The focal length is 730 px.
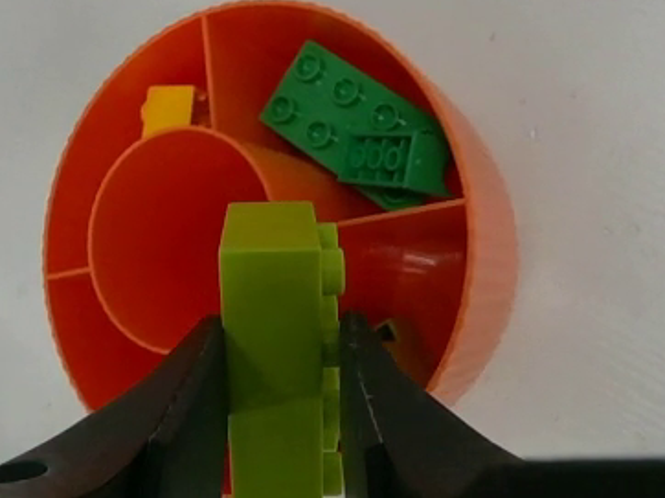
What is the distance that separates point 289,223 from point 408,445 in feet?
0.240

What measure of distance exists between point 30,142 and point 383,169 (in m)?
0.246

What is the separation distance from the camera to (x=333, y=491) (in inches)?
6.04

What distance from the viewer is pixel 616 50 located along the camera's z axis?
261mm

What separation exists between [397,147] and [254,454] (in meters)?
0.094

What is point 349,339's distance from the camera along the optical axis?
4.93 inches

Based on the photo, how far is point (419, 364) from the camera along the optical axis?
251mm

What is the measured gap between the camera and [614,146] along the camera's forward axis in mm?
260

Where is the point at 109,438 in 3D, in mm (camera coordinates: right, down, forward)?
(-26, 22, 84)

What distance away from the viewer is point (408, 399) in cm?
9.7

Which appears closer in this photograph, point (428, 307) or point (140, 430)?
point (140, 430)

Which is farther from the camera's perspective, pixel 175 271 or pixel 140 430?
pixel 175 271

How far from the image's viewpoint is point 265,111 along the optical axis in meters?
0.239

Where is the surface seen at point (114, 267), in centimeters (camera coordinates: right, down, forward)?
(-6.3, 0.5, 20.8)

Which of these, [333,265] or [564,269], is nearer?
[333,265]

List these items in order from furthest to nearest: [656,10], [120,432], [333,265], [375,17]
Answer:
[375,17]
[656,10]
[333,265]
[120,432]

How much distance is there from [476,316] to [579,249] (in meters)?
0.089

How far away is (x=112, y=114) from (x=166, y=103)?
2.0 centimetres

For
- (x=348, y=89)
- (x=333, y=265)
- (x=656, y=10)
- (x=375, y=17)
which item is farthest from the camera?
(x=375, y=17)

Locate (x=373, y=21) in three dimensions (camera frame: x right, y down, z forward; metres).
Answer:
(0.017, -0.095, 0.301)

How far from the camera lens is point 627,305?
0.256m

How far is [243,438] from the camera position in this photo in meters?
0.144

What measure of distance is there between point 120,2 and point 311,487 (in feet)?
0.950
